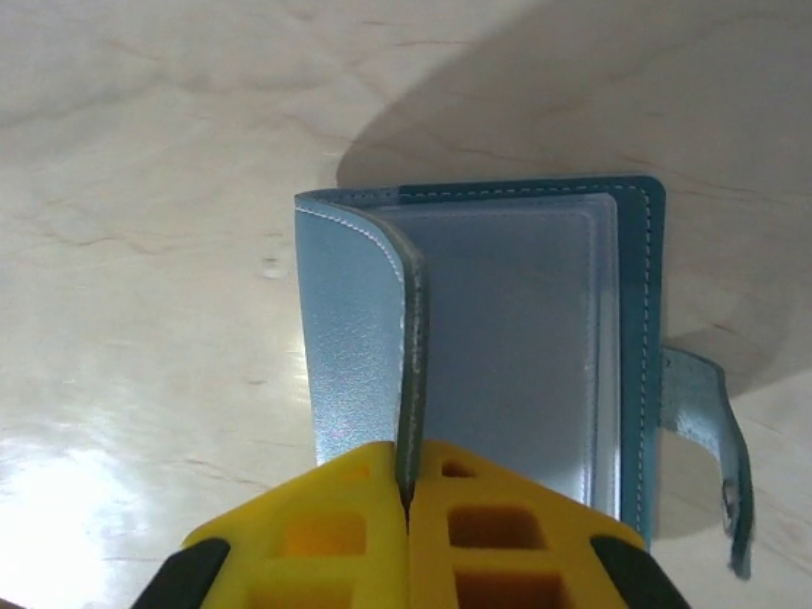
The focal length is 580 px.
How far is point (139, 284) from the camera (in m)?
0.159
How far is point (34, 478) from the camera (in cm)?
19.1
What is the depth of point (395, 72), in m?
0.129
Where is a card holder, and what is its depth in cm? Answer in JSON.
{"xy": [510, 295], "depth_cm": 13.6}
